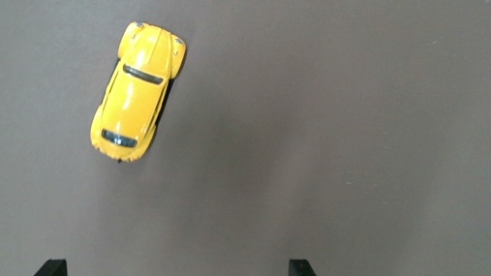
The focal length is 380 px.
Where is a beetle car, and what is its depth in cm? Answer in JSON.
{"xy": [151, 52], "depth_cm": 27.0}
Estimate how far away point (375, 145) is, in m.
0.335
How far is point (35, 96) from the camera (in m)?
0.289
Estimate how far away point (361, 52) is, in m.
0.320
